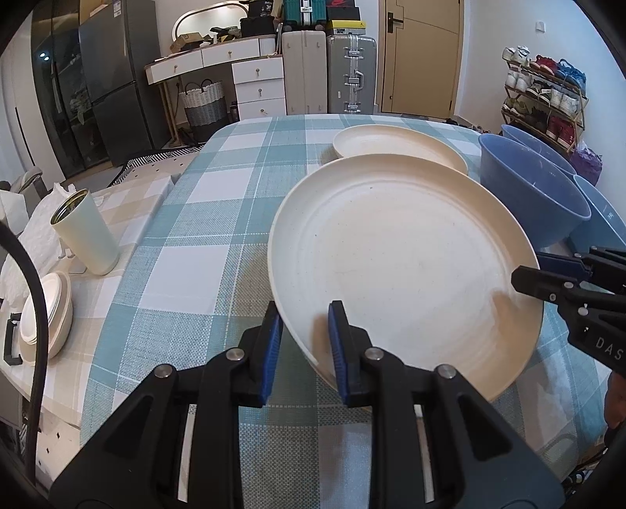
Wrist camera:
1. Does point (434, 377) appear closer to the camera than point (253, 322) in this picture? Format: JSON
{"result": true}
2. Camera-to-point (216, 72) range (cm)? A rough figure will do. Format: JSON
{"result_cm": 158}
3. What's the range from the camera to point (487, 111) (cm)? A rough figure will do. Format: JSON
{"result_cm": 175}
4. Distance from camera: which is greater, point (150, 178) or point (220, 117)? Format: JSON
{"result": "point (220, 117)"}
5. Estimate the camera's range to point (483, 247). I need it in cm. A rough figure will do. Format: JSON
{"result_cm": 18}
